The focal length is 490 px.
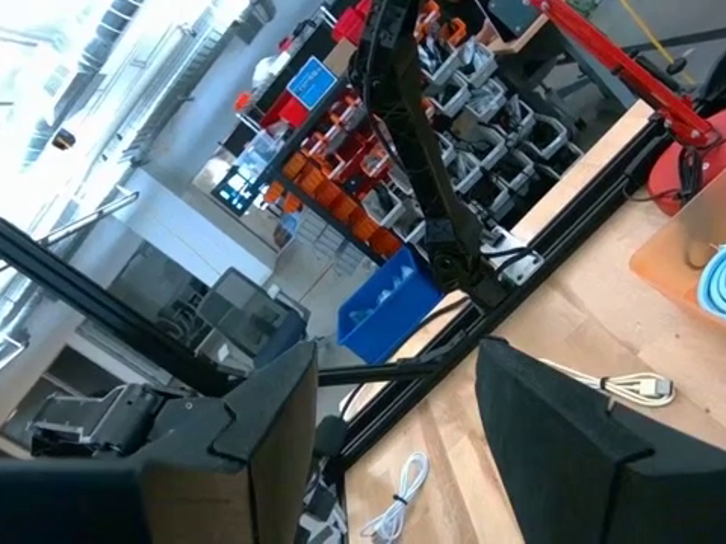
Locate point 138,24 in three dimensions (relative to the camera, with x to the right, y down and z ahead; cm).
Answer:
(-196.4, -216.0, 421.2)

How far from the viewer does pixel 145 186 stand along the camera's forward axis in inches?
206.18

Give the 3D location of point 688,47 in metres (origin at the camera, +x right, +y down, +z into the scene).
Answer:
(1.576, -1.087, 2.415)

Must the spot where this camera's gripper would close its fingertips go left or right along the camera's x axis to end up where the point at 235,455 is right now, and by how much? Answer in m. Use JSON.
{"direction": "left", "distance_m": 0.022}

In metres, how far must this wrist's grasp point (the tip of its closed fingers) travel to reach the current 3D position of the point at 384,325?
2.373

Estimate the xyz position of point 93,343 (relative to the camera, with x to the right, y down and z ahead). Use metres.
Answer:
(-2.812, 0.749, 4.996)

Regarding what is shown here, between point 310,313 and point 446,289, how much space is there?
11.341 ft

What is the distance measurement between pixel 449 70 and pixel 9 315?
4901mm

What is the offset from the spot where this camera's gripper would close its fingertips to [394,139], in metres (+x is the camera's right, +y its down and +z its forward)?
(0.027, -0.168, 0.445)

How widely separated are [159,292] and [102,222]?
96.5 centimetres

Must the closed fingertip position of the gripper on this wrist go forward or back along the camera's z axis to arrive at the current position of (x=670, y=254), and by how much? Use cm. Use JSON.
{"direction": "forward", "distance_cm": 36.6}

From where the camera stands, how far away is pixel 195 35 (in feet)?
14.963

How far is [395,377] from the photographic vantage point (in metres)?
0.717

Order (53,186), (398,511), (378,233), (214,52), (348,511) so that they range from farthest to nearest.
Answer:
(214,52) > (53,186) > (378,233) > (348,511) > (398,511)

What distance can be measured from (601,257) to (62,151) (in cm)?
492.6

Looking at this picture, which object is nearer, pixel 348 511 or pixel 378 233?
pixel 348 511

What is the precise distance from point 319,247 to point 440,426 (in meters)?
2.504

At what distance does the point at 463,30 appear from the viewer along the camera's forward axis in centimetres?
214.7

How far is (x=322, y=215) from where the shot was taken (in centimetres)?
280.7

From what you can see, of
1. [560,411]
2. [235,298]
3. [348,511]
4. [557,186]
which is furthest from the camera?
[235,298]

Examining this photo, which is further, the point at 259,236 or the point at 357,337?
the point at 259,236

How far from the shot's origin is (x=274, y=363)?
0.091 meters

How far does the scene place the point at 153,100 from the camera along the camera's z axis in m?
4.765

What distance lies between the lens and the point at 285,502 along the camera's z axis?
0.076 metres

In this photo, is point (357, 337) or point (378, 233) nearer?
point (357, 337)

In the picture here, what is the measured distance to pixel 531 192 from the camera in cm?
234.3

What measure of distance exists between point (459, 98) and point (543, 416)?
228.7cm
